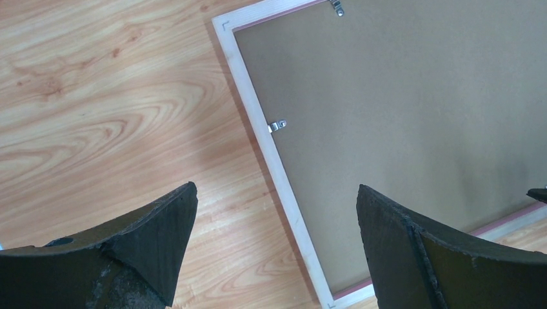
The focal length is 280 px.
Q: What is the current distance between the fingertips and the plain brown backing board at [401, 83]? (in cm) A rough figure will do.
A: 23 cm
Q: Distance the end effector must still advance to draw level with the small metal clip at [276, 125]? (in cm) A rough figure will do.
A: 13 cm
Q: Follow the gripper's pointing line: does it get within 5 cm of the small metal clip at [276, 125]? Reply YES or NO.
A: NO
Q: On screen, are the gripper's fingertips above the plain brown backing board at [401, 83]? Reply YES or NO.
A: NO
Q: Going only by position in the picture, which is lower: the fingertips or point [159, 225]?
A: point [159, 225]
